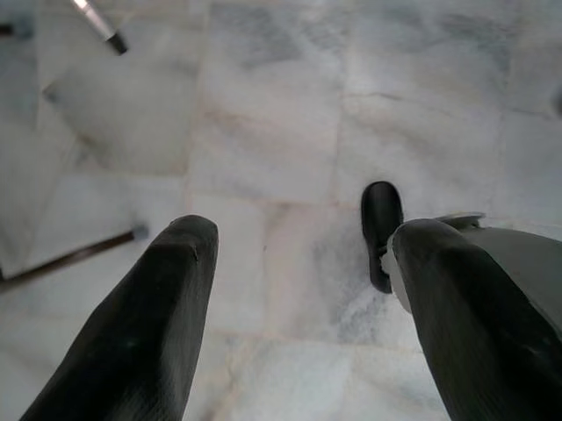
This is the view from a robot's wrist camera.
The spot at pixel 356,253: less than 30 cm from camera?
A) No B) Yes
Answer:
A
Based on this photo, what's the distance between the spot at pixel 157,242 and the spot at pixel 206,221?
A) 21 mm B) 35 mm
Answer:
A
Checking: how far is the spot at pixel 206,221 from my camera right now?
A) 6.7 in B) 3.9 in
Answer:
B
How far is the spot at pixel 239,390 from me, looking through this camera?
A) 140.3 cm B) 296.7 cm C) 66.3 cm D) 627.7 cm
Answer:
C
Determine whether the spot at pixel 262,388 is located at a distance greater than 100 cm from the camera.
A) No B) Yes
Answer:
A
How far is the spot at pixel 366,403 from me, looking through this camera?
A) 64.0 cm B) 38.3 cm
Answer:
A
